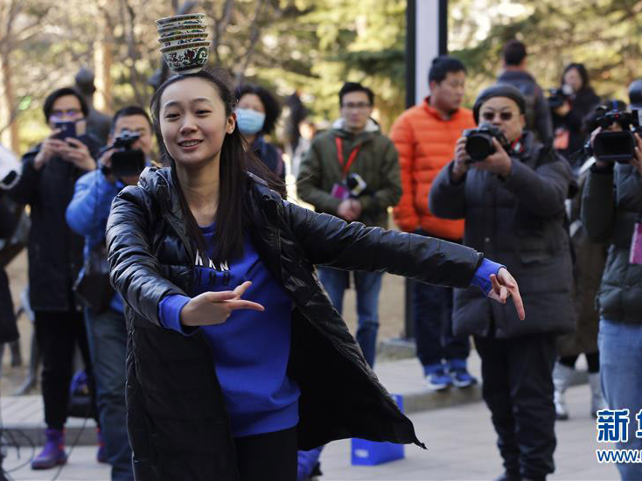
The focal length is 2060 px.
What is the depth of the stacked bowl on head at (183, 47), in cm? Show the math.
Edge pixels: (183, 14), (183, 74)
Physical size ≈ 19.8 cm
Size in pixels = 74 − 14 = 60 px
Depth = focal length × physical size / size in pixels = 2060 × 19.8 / 60 = 679.8 cm
